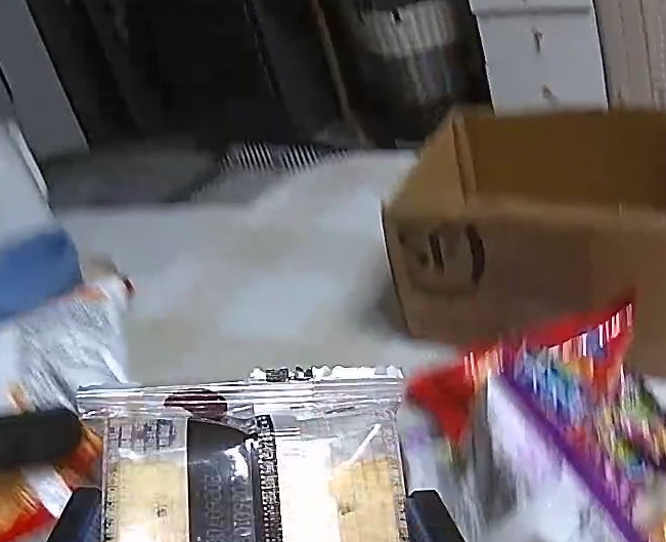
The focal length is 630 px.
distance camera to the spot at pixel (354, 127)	234.2 cm
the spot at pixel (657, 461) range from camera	24.4 cm
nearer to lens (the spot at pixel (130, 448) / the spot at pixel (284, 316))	The spot at pixel (130, 448)
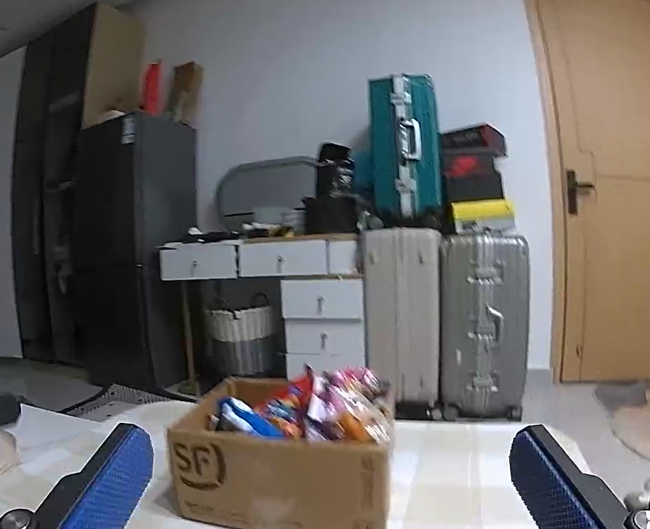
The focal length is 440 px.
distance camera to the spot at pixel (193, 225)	257.9 cm
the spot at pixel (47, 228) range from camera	248.9 cm
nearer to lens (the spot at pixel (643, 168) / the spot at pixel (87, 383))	The spot at pixel (643, 168)
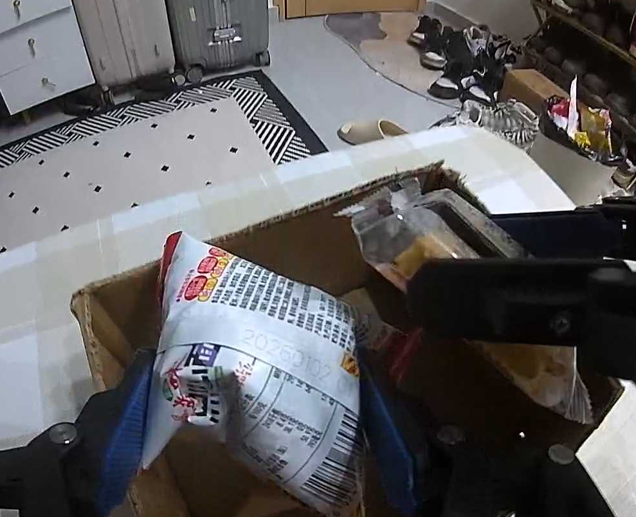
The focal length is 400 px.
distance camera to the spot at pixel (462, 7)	196.0 cm
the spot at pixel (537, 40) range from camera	140.7 cm
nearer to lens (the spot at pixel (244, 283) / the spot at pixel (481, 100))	The spot at pixel (244, 283)
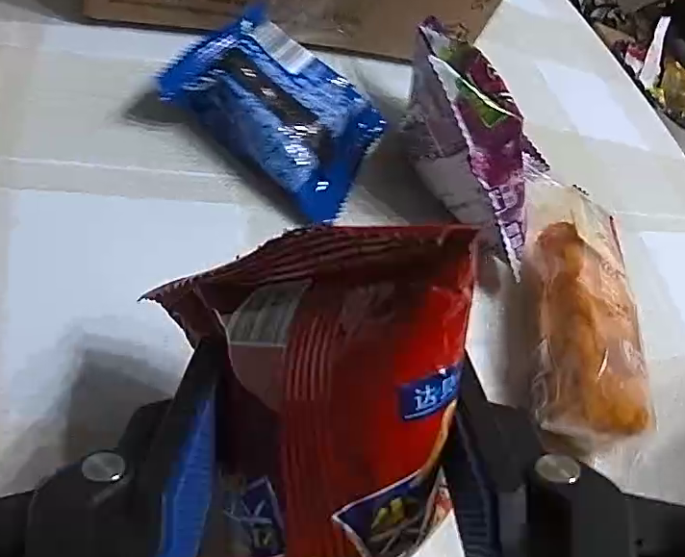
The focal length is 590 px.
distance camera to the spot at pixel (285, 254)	10.0 cm
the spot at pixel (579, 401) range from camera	14.8 cm
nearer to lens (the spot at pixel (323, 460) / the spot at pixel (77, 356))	The spot at pixel (323, 460)
